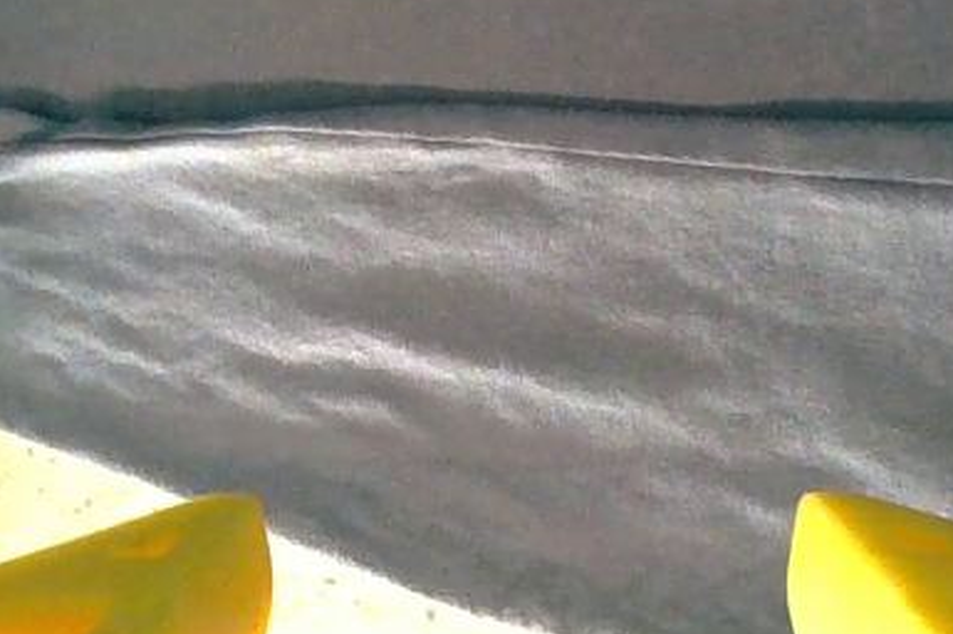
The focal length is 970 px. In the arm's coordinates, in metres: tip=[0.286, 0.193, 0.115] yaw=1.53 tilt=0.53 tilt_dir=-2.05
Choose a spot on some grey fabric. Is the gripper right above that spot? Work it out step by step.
Grey fabric: pixel (535, 362)
Spot straight below the gripper: (785, 245)
Gap right in the image ≈ -0.054 m
Gap up in the image ≈ -0.035 m
Image right, in the arm's axes = (cos(yaw), sin(yaw)) = (cos(1.53), sin(1.53)) = (0.041, 0.999)
Image up, in the arm's axes = (-sin(yaw), cos(yaw)) = (-0.999, 0.041)
Move = gap right × image right + gap up × image up = -0.054 × (0.041, 0.999) + (-0.035) × (-0.999, 0.041) = (0.033, -0.055) m
Target = tip + move = (0.286, 0.193) + (0.033, -0.055) = (0.319, 0.138) m
Length of the move = √(0.033² + (-0.055)²) = 0.064 m
Lined up (within 0.02 m)? 0.064 ≥ 0.02, so no
